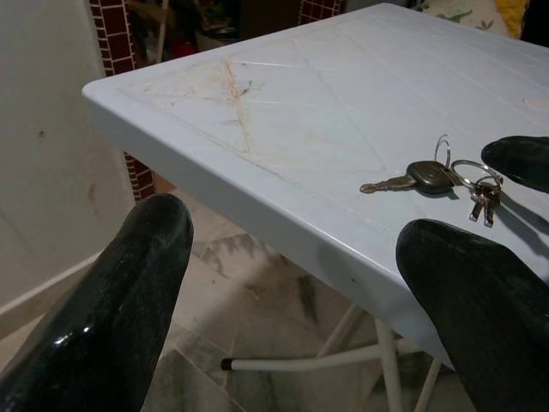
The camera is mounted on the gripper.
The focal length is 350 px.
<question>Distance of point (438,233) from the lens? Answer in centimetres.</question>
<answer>~8.7 centimetres</answer>
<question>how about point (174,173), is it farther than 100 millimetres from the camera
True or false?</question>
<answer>true</answer>
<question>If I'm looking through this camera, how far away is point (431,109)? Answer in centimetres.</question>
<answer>~37.8 centimetres</answer>
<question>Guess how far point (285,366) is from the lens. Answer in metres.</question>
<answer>~0.777 metres</answer>
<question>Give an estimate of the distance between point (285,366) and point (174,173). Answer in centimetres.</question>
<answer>~63.6 centimetres</answer>
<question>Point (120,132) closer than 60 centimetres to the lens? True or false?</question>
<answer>true</answer>
